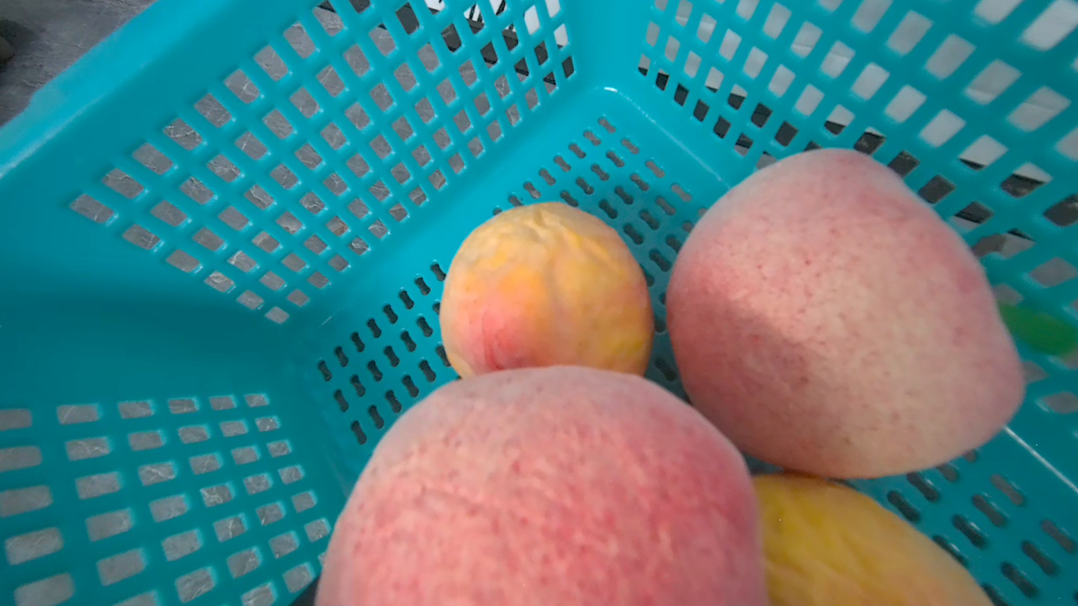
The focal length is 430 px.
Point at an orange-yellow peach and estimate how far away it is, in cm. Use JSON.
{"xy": [546, 300], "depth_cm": 12.4}
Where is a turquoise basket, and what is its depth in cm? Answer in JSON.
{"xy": [166, 403], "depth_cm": 13.6}
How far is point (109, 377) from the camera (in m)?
0.127
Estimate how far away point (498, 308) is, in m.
0.124
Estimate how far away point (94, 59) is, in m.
0.117
